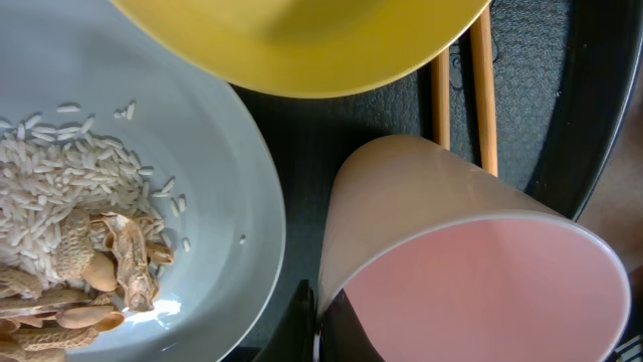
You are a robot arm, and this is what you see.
greater camera distance (the surface at (322,238), the small pink cup at pixel (472,272)): the surface at (322,238)
distance the small pink cup at pixel (472,272) to the grey plate at pixel (200,150): 12.2 cm
the surface at (567,94) / the surface at (126,158) distance: 20.9 cm
sensor-to-grey plate at pixel (200,150) distance: 13.5 cm
camera range to the surface at (344,127): 14.8 cm
camera proximity the surface at (83,170) vs the surface at (286,209): the surface at (83,170)
the surface at (567,94) camera range: 16.6 cm
the surface at (83,170) ↔ the surface at (286,209) distance: 8.3 cm
